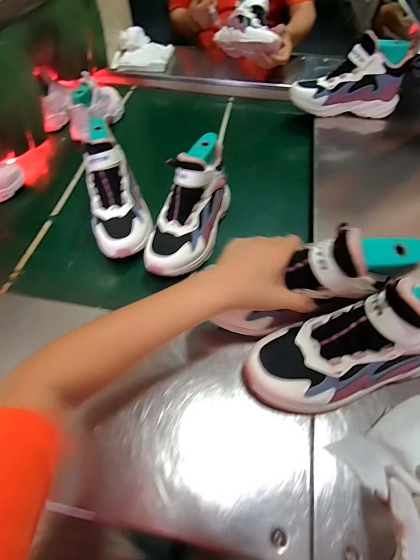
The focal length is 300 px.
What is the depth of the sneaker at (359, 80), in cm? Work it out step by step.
Opposite edges: (308, 113), (409, 41)
Physical size across the line of sight ≈ 29.9 cm
Apparent size = √((409 − 308)² + (113 − 41)²) = 124 px
Depth = focal length × physical size ÷ apparent size = 300 × 29.9 ÷ 124 = 72.3 cm
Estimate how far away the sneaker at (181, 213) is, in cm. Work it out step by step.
Opposite edges: (211, 132), (174, 277)
Physical size across the line of sight ≈ 26.5 cm
Apparent size = √((211 − 174)² + (277 − 132)²) = 150 px
Depth = focal length × physical size ÷ apparent size = 300 × 26.5 ÷ 150 = 53.0 cm
